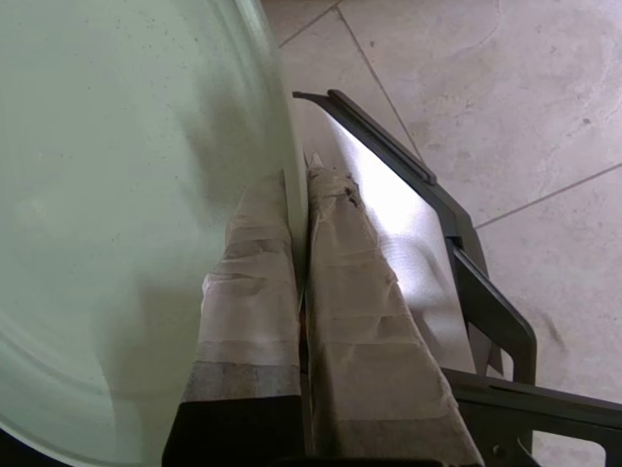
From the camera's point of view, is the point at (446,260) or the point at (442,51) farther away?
point at (442,51)

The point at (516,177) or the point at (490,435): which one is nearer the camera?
point at (490,435)

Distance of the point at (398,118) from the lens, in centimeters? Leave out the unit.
68.0

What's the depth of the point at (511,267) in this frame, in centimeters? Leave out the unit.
67.1

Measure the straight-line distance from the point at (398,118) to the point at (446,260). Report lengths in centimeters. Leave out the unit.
27.8

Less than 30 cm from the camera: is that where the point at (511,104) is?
no

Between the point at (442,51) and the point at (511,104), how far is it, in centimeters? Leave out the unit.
9.8

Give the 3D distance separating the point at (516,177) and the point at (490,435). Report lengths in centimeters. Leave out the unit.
44.1

